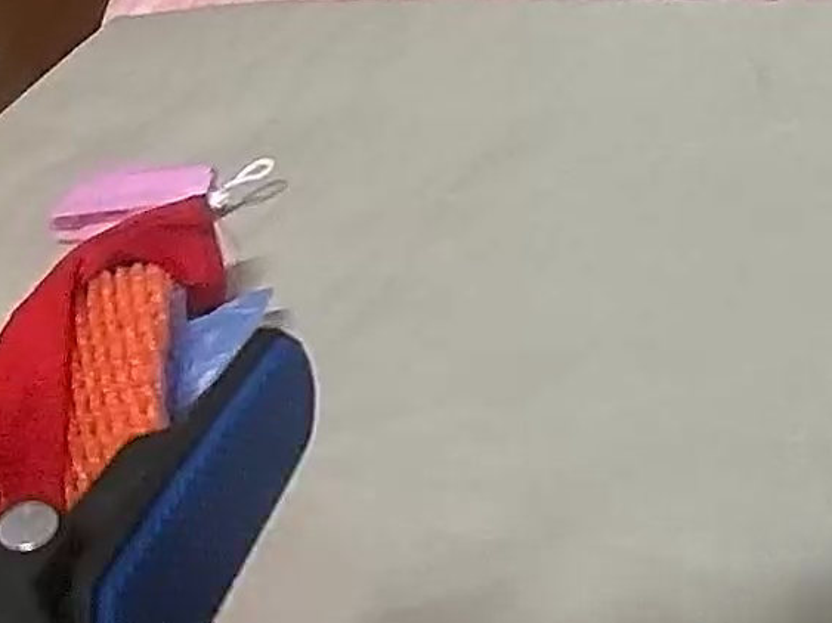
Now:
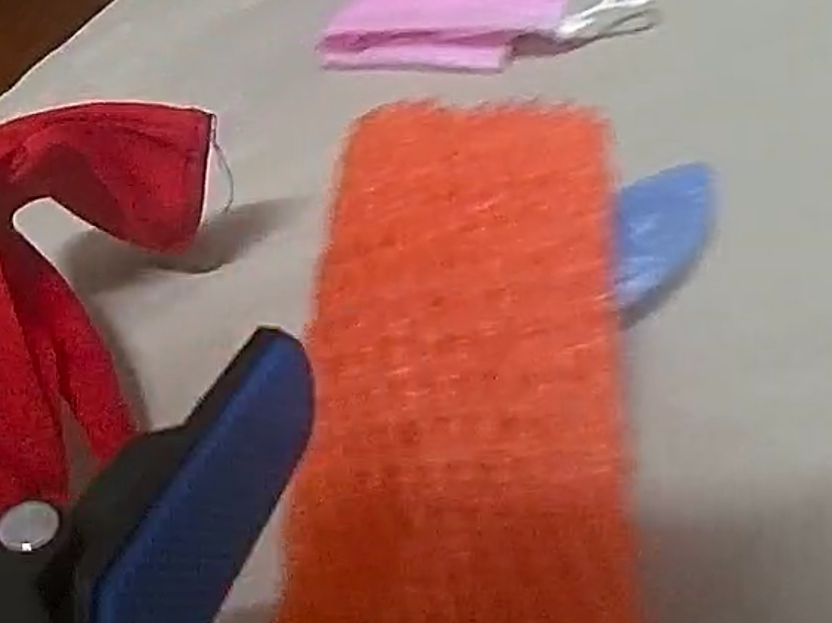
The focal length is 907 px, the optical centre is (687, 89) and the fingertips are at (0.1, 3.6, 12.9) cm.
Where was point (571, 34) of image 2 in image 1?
[218, 205]
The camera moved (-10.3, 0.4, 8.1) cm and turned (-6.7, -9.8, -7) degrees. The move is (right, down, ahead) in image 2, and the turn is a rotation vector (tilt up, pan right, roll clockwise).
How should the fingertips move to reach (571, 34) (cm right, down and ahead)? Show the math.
Same point in image 1: (218, 205)
Lens distortion: too large to triangulate
Estimated depth ≈ 30.4 cm
Right of the camera = (x − centre x) × depth ÷ focal length = (571 − 687) × 30.4 ÷ 907 = -3.9 cm
Down from the camera = (y − centre y) × depth ÷ focal length = (34 − 89) × 30.4 ÷ 907 = -1.8 cm
From the fingertips = (right, down, depth) − fingertips = (-3.9, -1.8, 30.4) − (0.1, 3.6, 12.9) = (-4.0, -5.4, 17.5) cm
Between the fingers? no
